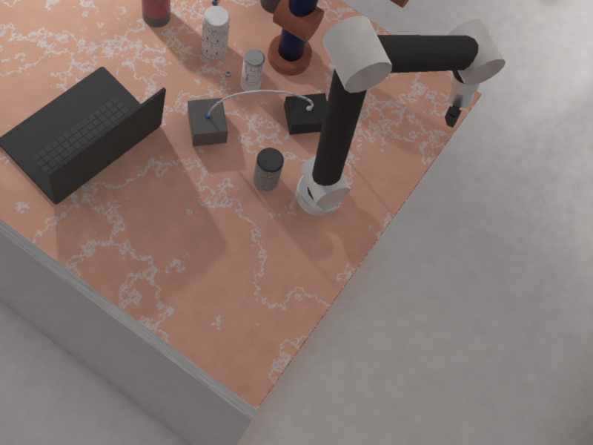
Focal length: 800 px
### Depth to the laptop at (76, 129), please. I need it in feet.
6.6 ft.

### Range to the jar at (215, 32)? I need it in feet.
About 6.6 ft.

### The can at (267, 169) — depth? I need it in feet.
The camera is 6.3 ft from the can at (267, 169).

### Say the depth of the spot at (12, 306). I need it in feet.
Looks like 7.9 ft.

